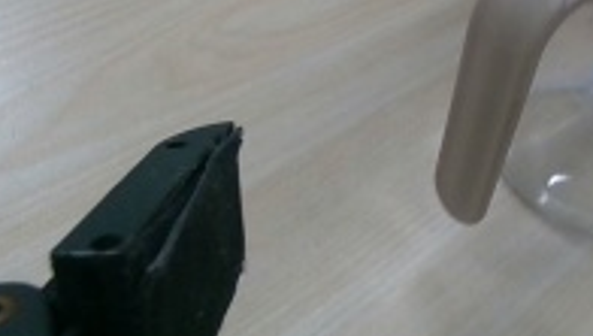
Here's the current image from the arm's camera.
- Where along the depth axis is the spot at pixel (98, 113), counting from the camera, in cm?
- 22.5 cm
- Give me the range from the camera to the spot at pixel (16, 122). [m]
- 0.224 m
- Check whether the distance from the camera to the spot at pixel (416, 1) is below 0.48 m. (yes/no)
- yes
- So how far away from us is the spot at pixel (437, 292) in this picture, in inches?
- 6.9 in
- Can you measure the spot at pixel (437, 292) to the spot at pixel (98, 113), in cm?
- 12.3 cm
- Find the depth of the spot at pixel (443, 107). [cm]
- 22.0 cm
